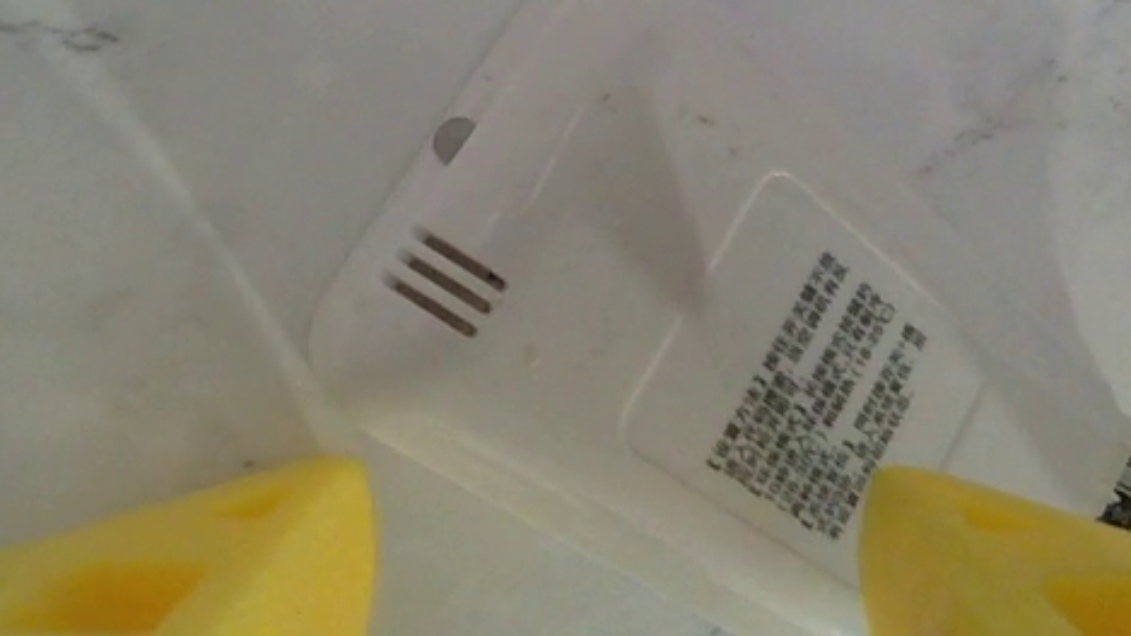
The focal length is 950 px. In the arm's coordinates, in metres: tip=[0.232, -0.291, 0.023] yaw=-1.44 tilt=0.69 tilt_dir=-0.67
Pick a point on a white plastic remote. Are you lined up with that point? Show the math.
White plastic remote: pixel (640, 343)
Spot straight below the gripper: (621, 511)
Gap right in the image ≈ -0.003 m
Gap up in the image ≈ 0.018 m
Image right, in the arm's axes = (cos(yaw), sin(yaw)) = (cos(-1.44), sin(-1.44)) = (0.130, -0.991)
Image up, in the arm's axes = (-sin(yaw), cos(yaw)) = (0.991, 0.130)
Move = gap right × image right + gap up × image up = -0.003 × (0.130, -0.991) + 0.018 × (0.991, 0.130) = (0.017, 0.005) m
Target = tip + move = (0.232, -0.291) + (0.017, 0.005) = (0.249, -0.286) m
Length of the move = √(0.017² + 0.005²) = 0.018 m
Lined up (within 0.02 m)? 0.018 < 0.02, so yes
